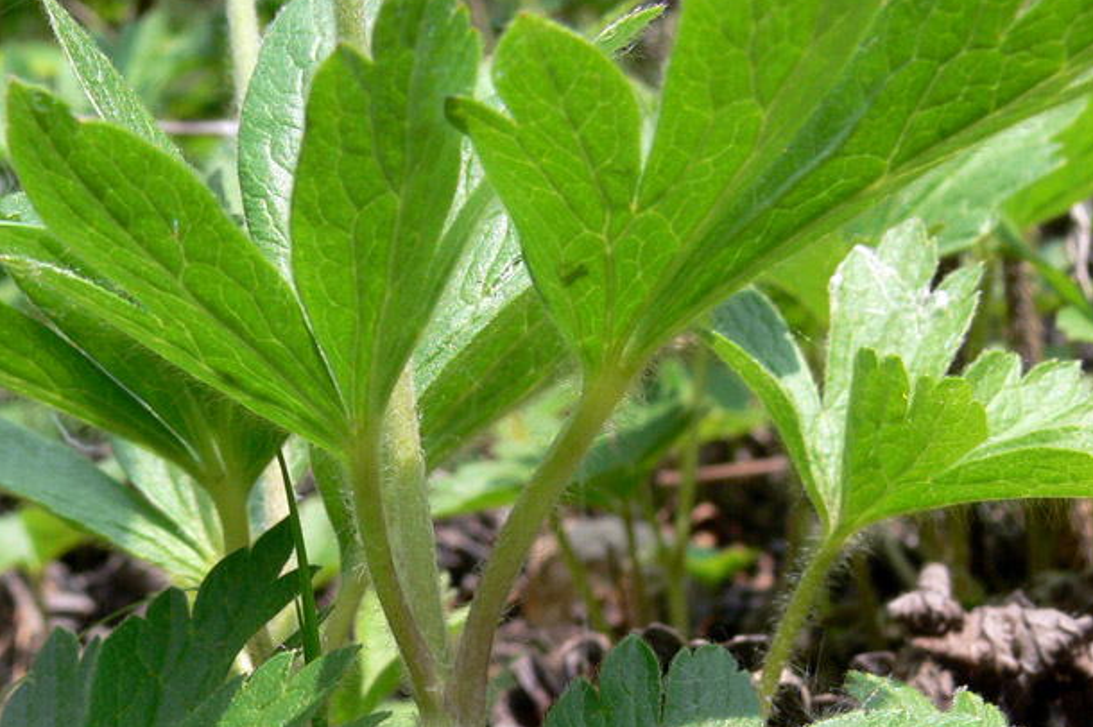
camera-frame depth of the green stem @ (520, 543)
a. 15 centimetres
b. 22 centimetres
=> b. 22 centimetres
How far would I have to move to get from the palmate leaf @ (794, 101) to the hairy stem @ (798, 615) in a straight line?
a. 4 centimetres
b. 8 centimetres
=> b. 8 centimetres
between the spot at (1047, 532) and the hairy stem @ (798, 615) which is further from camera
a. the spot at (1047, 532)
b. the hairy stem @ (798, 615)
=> a. the spot at (1047, 532)
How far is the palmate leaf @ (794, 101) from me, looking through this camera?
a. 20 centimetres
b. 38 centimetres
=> a. 20 centimetres
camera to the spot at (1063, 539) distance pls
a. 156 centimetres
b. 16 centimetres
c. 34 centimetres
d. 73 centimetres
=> c. 34 centimetres
